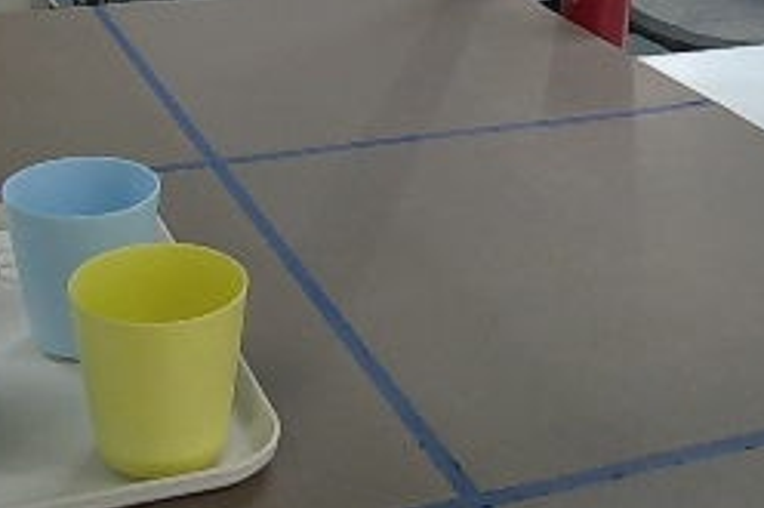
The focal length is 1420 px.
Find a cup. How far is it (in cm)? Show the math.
Pixel: (155, 306)
Edges: (158, 244), (158, 475)
Size in the image = 475 - 244 = 231 px
Real size ≈ 10.1 cm
Depth = focal length * real size / size in the image = 1420 * 10.1 / 231 = 62.1 cm
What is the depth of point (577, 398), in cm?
69.2
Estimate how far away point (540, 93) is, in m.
1.116
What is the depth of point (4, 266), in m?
0.808
